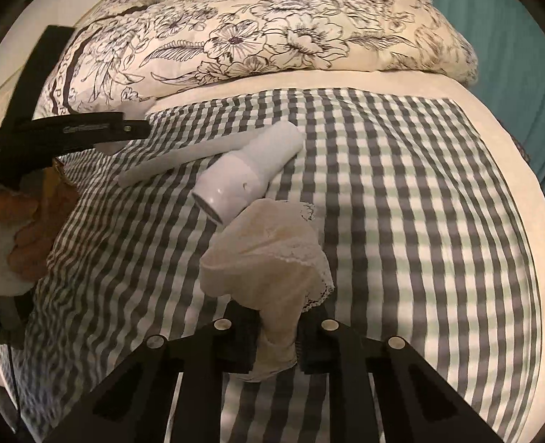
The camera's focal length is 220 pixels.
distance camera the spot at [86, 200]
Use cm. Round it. 22 centimetres
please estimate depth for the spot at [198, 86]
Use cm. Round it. 33 centimetres
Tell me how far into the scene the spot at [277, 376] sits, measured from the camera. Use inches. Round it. 4 inches
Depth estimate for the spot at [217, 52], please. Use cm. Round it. 28 centimetres
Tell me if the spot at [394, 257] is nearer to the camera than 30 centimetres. Yes
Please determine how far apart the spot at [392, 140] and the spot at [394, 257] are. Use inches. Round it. 4 inches
